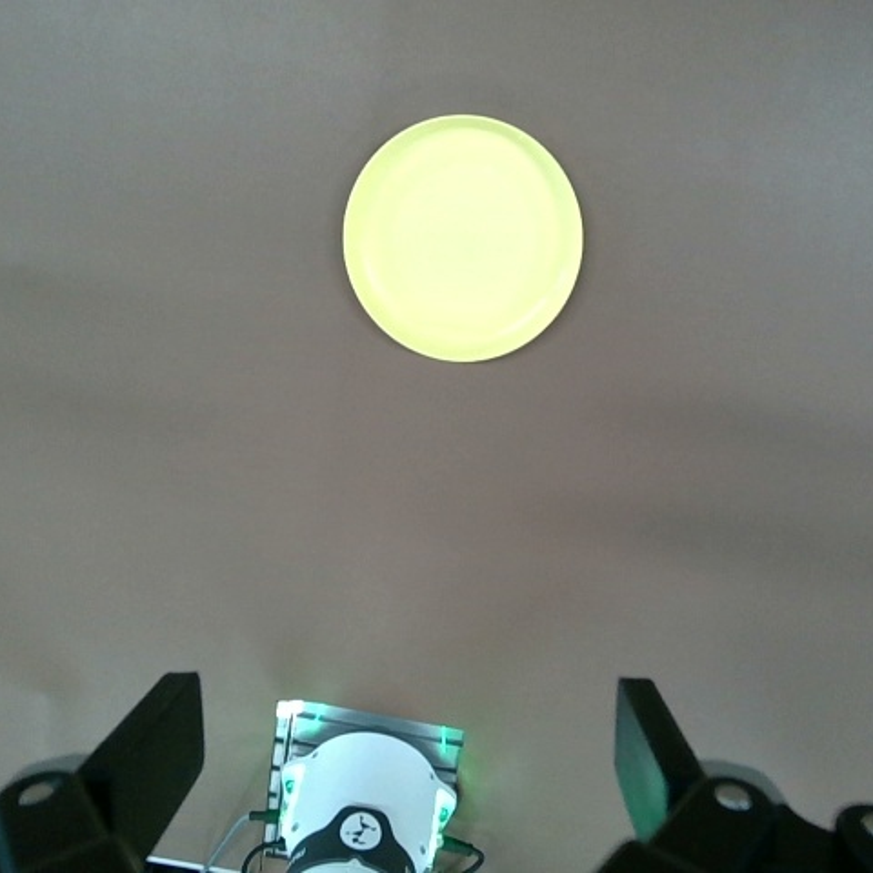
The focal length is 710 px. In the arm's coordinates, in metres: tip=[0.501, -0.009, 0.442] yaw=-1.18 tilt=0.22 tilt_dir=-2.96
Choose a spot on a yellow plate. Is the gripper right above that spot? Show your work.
Yellow plate: at (464, 226)
Spot straight below the gripper: (468, 339)
Gap right in the picture: about -0.002 m
Gap up in the picture: about 0.089 m
Picture right, in the arm's axes = (cos(yaw), sin(yaw)) = (cos(-1.18), sin(-1.18)) = (0.381, -0.925)
Picture up, in the arm's axes = (-sin(yaw), cos(yaw)) = (0.925, 0.381)
Move = gap right * picture right + gap up * picture up = -0.002 * (0.381, -0.925) + 0.089 * (0.925, 0.381) = (0.082, 0.036) m
Goal = tip + move = (0.501, -0.009) + (0.082, 0.036) = (0.583, 0.027) m
Length of the move = sqrt(0.082^2 + 0.036^2) = 0.090 m
Lined up (within 0.02 m)? 0.090 >= 0.02, so no
